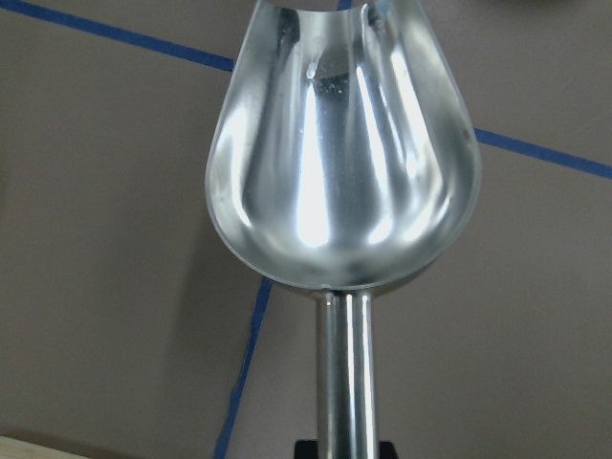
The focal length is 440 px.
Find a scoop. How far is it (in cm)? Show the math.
Location: (342, 167)
Opposite edges: (216, 229), (461, 229)
Size in pixels = 461 - 216 = 245 px
Physical size: about 9.6 cm
Distance = focal length * physical size / size in pixels = 440 * 9.6 / 245 = 17.2 cm
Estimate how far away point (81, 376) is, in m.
0.363
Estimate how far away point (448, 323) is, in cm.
36.3
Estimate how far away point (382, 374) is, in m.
0.366
